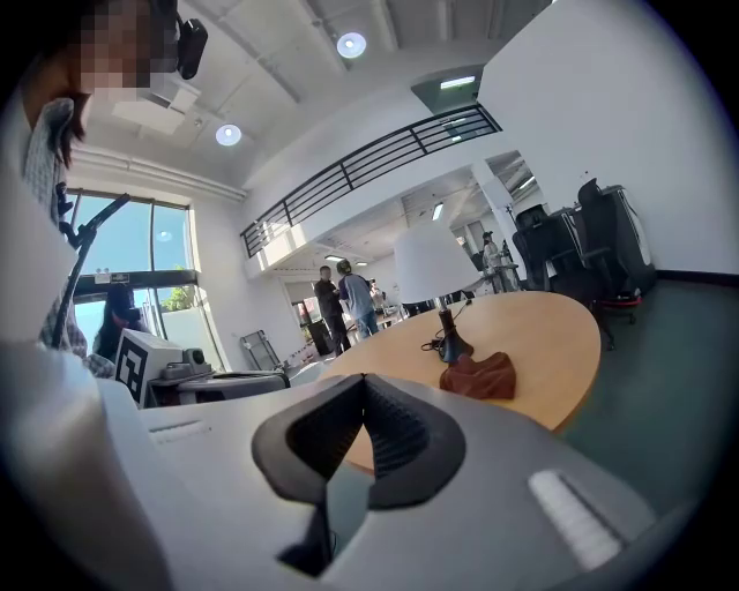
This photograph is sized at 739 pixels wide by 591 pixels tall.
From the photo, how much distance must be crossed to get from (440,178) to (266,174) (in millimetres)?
3695

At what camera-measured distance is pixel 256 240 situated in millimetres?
3554

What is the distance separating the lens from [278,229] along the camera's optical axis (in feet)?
10.888

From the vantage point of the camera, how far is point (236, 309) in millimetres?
3065

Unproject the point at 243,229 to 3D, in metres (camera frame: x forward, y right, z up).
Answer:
(3.627, -3.067, 1.525)

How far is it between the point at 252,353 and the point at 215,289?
1.480 m

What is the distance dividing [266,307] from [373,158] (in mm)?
3899

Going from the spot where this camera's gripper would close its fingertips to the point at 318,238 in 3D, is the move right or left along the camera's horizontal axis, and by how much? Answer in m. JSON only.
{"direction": "left", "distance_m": 0.881}

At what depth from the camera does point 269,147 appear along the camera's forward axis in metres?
2.893

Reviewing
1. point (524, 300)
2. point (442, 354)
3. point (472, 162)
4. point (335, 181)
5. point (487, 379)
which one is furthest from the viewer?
point (335, 181)

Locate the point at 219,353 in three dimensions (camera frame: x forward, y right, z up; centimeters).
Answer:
(263.1, -282.2, -121.1)

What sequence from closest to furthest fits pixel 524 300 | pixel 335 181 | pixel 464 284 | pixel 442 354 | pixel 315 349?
pixel 464 284 → pixel 442 354 → pixel 524 300 → pixel 335 181 → pixel 315 349

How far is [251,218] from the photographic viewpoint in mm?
3514

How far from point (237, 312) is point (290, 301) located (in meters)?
1.609

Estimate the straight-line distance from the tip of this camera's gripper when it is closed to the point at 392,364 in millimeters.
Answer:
502

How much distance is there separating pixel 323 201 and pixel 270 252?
1.514 m

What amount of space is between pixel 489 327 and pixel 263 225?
4.310 metres

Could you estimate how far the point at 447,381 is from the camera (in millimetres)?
315

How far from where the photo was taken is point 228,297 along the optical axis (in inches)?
116.93

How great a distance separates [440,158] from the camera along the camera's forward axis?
2.177m

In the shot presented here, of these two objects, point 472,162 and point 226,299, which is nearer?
point 472,162

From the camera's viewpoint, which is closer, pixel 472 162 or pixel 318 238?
pixel 472 162

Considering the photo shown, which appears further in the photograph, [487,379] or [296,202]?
[296,202]

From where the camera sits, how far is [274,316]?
3.948 m

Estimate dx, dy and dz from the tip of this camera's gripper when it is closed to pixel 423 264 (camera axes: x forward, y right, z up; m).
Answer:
(0.254, 0.127, 0.109)

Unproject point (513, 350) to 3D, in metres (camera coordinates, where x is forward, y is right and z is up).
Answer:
(0.330, 0.348, -0.142)

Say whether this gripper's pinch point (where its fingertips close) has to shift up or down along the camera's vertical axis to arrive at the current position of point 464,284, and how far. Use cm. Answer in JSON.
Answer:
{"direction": "up", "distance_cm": 6.6}
